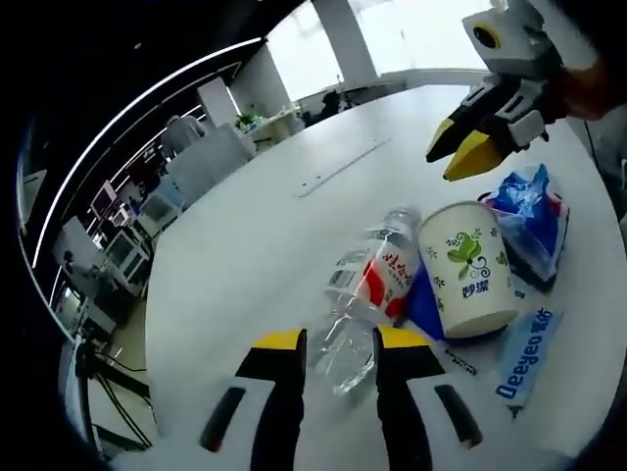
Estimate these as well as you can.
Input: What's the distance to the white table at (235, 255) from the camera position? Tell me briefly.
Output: 0.322m from the camera.
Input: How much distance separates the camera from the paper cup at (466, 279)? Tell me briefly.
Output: That's 0.100m.
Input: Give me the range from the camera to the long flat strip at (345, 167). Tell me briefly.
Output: Somewhere near 0.420m.
